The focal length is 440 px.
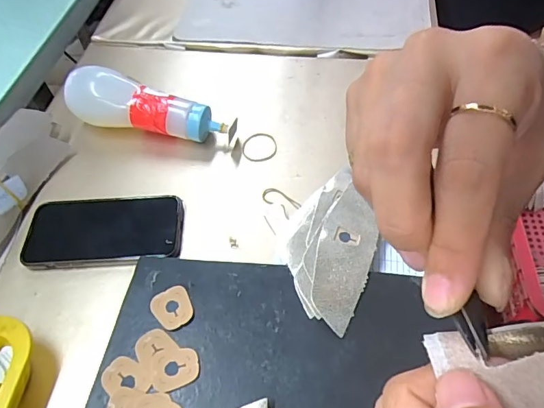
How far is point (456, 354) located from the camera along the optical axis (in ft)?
0.43

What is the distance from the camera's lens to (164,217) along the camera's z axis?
472 mm

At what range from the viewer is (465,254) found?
0.427 ft

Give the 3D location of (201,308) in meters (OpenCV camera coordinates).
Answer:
(-0.063, 0.095, 0.398)

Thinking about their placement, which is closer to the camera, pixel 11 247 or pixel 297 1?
pixel 11 247

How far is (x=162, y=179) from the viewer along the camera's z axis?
519 millimetres

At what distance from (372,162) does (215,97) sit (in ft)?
1.66

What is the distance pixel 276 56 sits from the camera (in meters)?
0.64

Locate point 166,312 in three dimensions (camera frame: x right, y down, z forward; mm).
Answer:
(-94, 97, 394)

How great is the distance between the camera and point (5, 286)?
446mm

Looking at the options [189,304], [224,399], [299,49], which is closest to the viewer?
[224,399]

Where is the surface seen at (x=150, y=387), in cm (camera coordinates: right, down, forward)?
(-9.9, 14.9, 35.7)

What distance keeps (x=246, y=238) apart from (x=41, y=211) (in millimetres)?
232

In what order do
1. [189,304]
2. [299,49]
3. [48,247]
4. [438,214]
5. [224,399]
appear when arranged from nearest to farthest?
[438,214], [224,399], [189,304], [48,247], [299,49]

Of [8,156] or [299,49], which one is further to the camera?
[299,49]

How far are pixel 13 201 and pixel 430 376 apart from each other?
0.48 meters

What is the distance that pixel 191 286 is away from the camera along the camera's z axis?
1.343ft

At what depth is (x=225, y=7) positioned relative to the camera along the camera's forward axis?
713mm

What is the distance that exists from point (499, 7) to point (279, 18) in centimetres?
50.9

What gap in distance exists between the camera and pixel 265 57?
25.30 inches

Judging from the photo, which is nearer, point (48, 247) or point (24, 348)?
point (24, 348)

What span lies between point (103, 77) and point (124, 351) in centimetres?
33.2

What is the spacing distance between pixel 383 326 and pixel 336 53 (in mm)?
416
